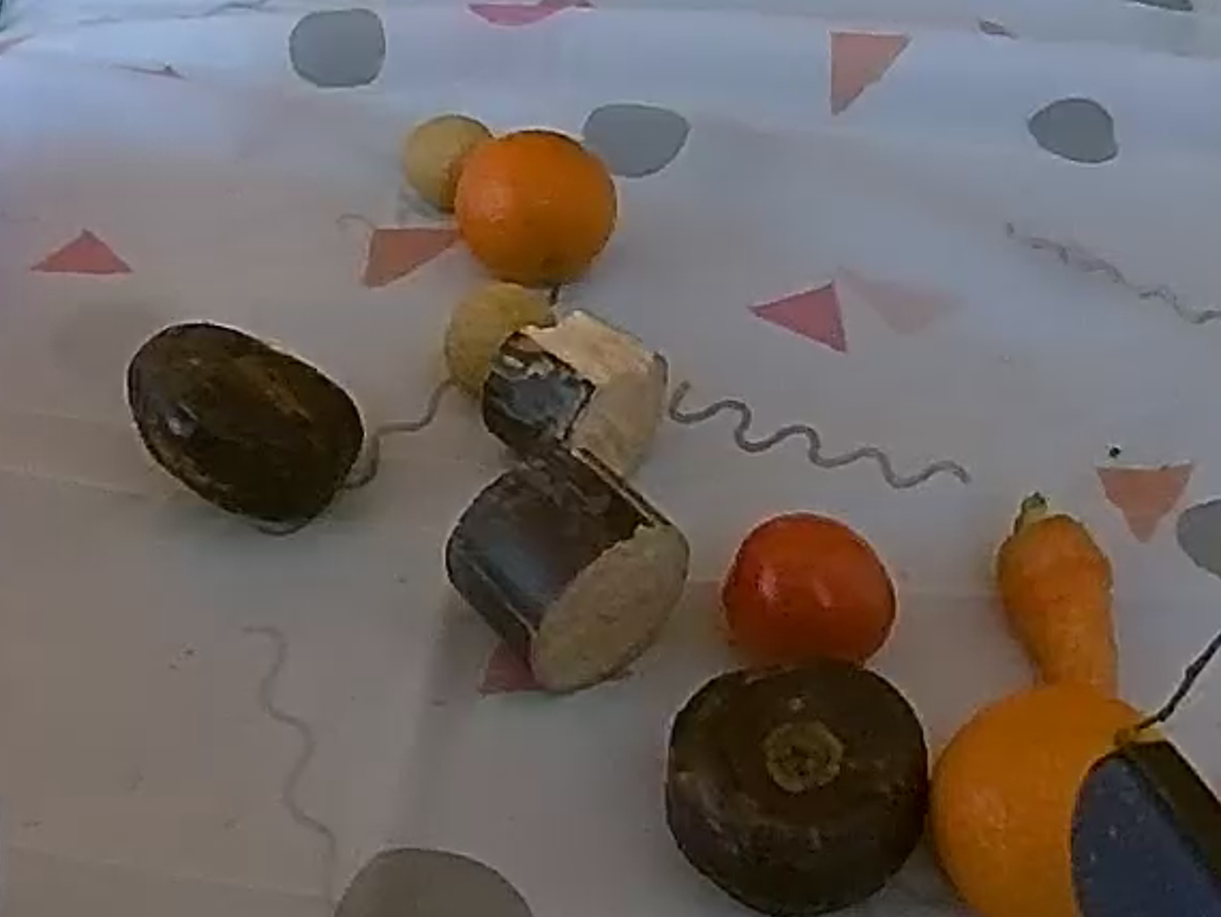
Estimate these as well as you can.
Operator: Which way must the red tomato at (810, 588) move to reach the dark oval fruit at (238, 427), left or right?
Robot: Left.
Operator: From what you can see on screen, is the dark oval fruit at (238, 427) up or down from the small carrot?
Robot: Up.
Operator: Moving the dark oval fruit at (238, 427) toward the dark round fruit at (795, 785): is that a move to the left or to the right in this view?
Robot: Right.
